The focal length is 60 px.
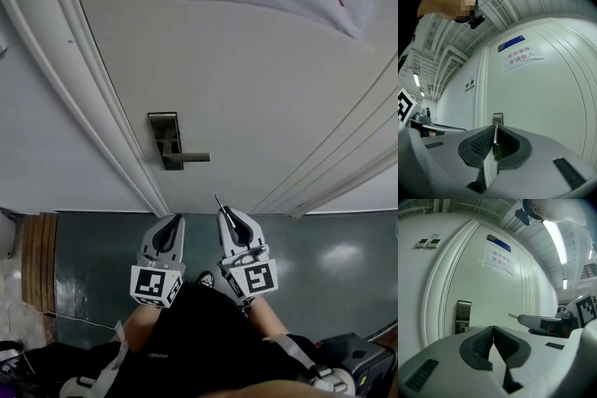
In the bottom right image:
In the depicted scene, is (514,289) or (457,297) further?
(514,289)

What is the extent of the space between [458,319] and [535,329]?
1.013 ft

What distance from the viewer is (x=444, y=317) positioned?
8.44 inches

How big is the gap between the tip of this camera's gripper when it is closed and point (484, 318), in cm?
23.7

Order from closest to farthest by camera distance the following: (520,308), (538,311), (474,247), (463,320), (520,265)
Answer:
(463,320), (474,247), (520,308), (520,265), (538,311)

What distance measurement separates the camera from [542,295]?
2.769 ft

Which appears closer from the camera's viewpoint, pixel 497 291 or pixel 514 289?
pixel 497 291

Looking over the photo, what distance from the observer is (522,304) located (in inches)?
21.23

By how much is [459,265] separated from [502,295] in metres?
0.337

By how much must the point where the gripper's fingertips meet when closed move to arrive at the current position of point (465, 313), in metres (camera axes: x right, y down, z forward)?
(-0.158, 0.022, 0.155)

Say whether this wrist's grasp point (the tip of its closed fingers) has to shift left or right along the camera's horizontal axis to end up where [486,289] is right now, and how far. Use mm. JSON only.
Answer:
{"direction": "left", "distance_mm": 67}

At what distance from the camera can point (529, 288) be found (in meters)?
0.645

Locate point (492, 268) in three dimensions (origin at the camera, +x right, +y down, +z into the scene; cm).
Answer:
(-3.0, -21.7, 39.8)

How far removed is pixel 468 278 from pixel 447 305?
184 millimetres

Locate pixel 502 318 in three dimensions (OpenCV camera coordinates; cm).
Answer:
(3.5, 14.2, 39.7)

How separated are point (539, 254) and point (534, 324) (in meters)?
1.992

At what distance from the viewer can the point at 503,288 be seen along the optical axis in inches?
16.88

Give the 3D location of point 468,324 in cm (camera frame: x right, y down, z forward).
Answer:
(-14.8, 13.8, 27.2)

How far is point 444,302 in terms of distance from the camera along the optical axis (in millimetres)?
220

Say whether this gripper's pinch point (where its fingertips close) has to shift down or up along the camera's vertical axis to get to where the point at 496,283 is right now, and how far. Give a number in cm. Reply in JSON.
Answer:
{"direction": "up", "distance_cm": 16.0}

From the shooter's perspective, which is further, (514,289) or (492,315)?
(514,289)

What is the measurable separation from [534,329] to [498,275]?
0.395 meters

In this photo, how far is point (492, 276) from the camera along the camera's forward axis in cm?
38.9

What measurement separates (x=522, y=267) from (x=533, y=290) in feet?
1.057

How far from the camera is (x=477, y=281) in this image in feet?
1.080

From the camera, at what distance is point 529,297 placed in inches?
24.45

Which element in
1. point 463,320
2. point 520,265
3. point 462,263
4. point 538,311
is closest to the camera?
point 463,320
